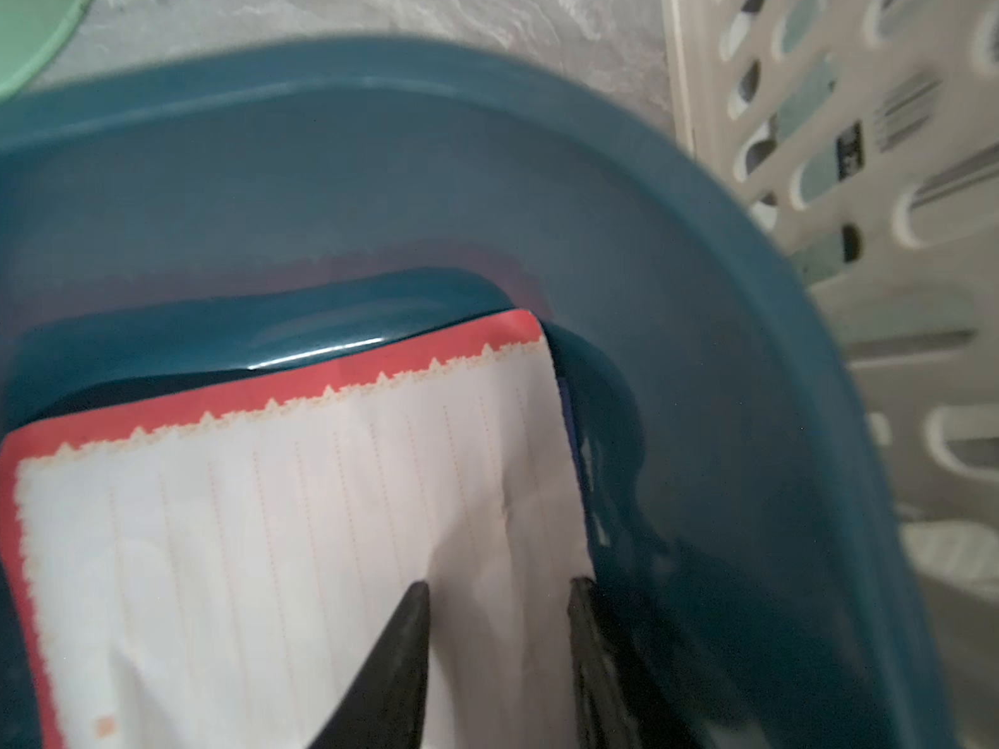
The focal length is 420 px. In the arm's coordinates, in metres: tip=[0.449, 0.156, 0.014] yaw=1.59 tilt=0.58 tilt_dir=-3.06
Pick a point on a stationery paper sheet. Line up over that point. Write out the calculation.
Stationery paper sheet: pixel (223, 526)
Where the gripper would land: (507, 606)
Gap right in the image ≈ -0.061 m
Gap up in the image ≈ 0.017 m
Image right, in the arm's axes = (cos(yaw), sin(yaw)) = (cos(1.59), sin(1.59)) = (-0.019, 1.000)
Image up, in the arm's axes = (-sin(yaw), cos(yaw)) = (-1.000, -0.019)
Move = gap right * image right + gap up * image up = -0.061 * (-0.019, 1.000) + 0.017 * (-1.000, -0.019) = (-0.016, -0.061) m
Goal = tip + move = (0.449, 0.156) + (-0.016, -0.061) = (0.433, 0.095) m
Length of the move = sqrt((-0.016)^2 + (-0.061)^2) = 0.063 m
Lined up already (within 0.02 m)? 0.063 >= 0.02, so no
